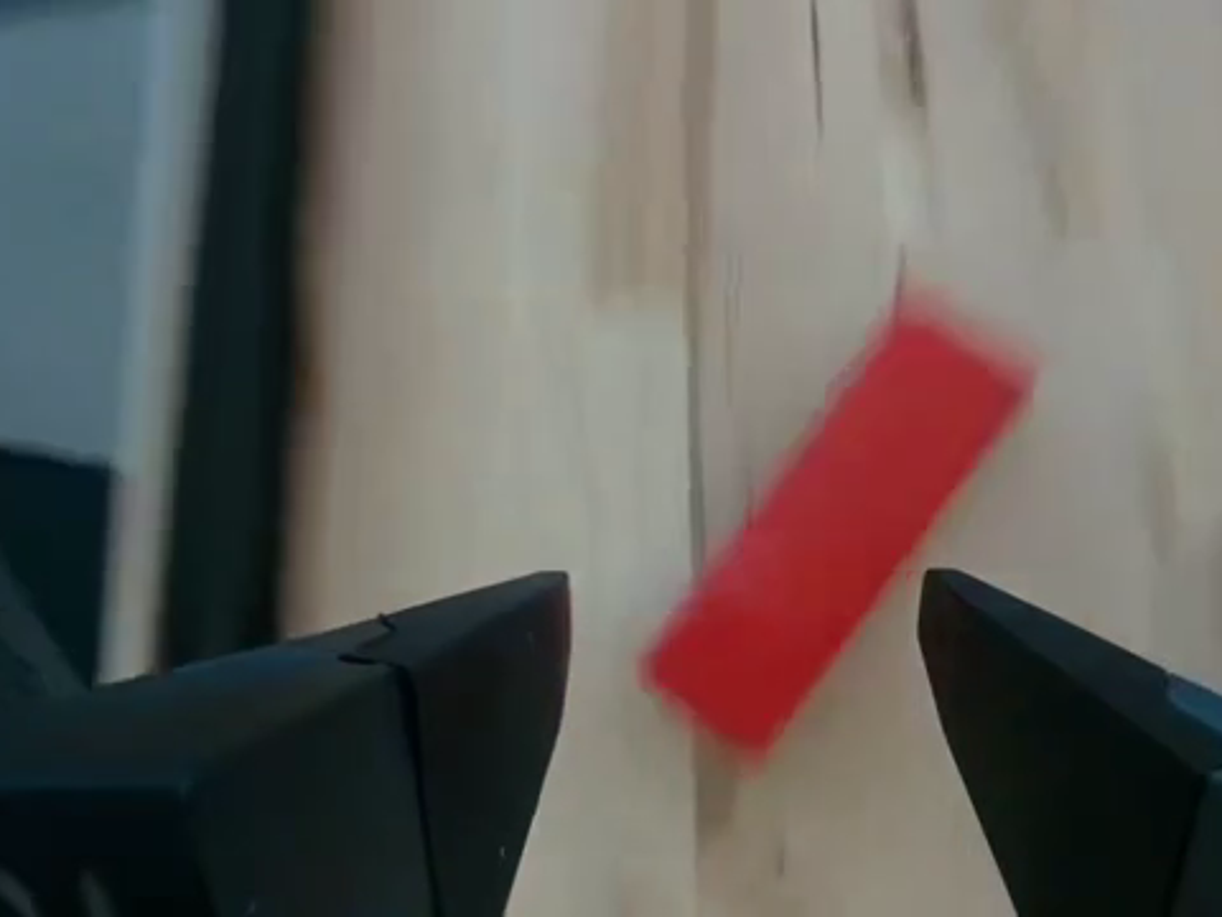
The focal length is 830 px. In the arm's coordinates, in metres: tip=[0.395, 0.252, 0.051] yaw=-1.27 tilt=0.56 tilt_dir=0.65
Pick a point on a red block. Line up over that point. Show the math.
Red block: pixel (772, 612)
Going straight down, the gripper lands at: (776, 610)
Gap right in the image ≈ -0.001 m
Gap up in the image ≈ -0.001 m
Image right, in the arm's axes = (cos(yaw), sin(yaw)) = (cos(-1.27), sin(-1.27)) = (0.296, -0.955)
Image up, in the arm's axes = (-sin(yaw), cos(yaw)) = (0.955, 0.296)
Move = gap right · image right + gap up · image up = -0.001 · (0.296, -0.955) + (-0.001) · (0.955, 0.296) = (-0.001, 0.001) m
New position = tip + move = (0.395, 0.252) + (-0.001, 0.001) = (0.394, 0.253) m
Distance to move = √((-0.001)² + 0.001²) = 0.001 m
Lined up to begin with (within 0.02 m)? 0.001 < 0.02, so yes
